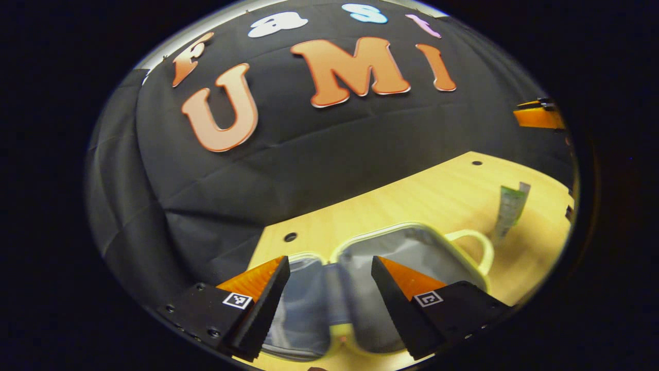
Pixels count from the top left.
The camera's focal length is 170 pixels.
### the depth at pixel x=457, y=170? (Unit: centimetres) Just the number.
56.0

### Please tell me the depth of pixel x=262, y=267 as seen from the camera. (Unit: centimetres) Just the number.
11.3

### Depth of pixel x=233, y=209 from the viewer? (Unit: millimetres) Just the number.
592

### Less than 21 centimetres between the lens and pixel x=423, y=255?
no

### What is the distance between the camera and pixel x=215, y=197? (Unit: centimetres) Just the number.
54.8

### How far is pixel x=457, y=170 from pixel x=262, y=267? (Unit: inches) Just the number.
30.9

